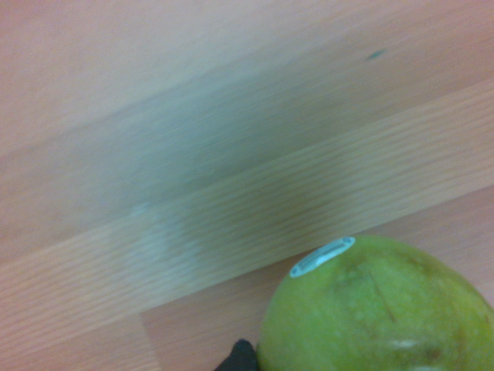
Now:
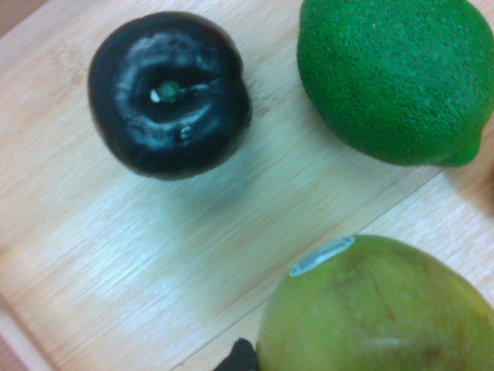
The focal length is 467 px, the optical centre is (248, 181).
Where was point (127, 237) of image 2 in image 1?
out of view
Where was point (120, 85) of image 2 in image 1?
out of view
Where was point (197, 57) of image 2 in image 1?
out of view
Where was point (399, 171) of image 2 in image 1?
out of view
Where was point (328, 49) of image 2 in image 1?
out of view
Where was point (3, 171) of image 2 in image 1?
out of view
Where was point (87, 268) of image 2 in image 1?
out of view
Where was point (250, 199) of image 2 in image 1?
out of view
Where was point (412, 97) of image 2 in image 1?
out of view
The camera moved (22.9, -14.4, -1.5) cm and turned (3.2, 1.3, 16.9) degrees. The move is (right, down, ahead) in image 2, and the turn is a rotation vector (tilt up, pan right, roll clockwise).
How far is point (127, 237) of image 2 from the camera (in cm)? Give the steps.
Same point in image 1: out of view, so can't triangulate
Depth by eye ≈ 21.8 cm
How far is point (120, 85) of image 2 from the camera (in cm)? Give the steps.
Same point in image 1: out of view, so can't triangulate
Depth by eye ≈ 16.2 cm
